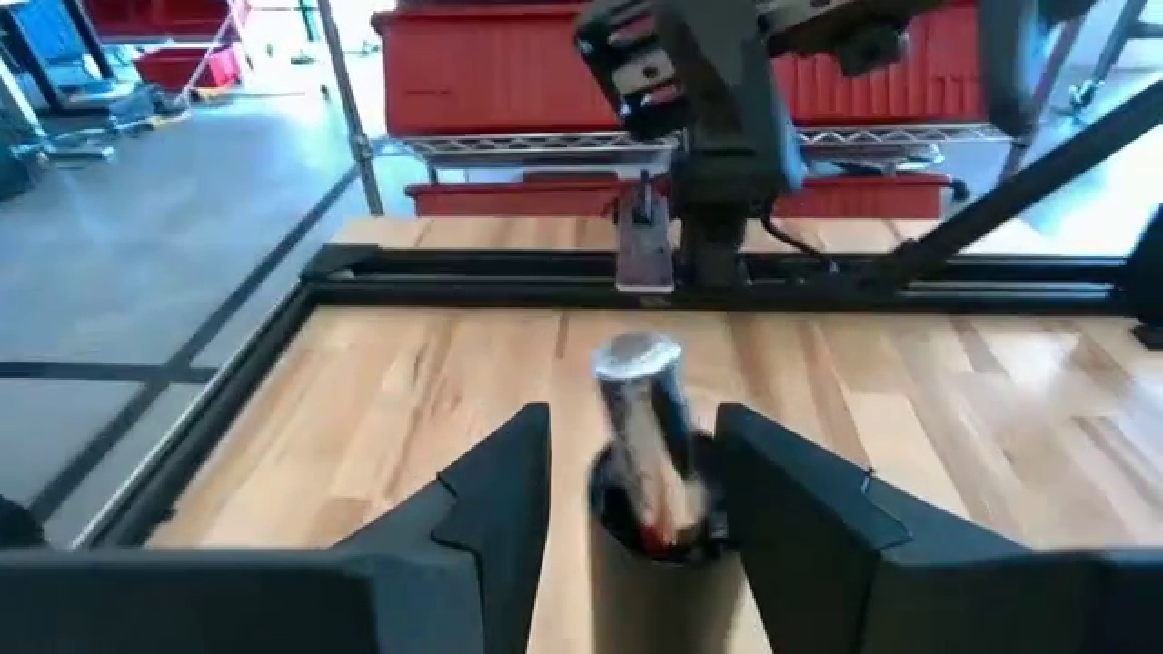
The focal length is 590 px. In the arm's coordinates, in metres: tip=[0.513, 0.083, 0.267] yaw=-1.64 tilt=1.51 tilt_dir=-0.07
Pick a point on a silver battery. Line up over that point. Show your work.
Silver battery: at (640, 409)
Spot straight below the gripper: (640, 449)
Gap right in the picture ≈ -0.001 m
Gap up in the picture ≈ -0.005 m (measured in the arm's xy plane; from this camera angle, the point appears above the landing spot)
Picture right, in the arm's axes = (cos(yaw), sin(yaw)) = (cos(-1.64), sin(-1.64)) = (-0.069, -0.998)
Picture up, in the arm's axes = (-sin(yaw), cos(yaw)) = (0.998, -0.069)
Move = gap right * picture right + gap up * picture up = -0.001 * (-0.069, -0.998) + (-0.005) * (0.998, -0.069) = (-0.005, 0.001) m
Target = tip + move = (0.513, 0.083) + (-0.005, 0.001) = (0.508, 0.084) m
Distance to move = sqrt((-0.005)^2 + 0.001^2) = 0.005 m
Lined up before the move (within 0.02 m)? 0.005 < 0.02, so yes
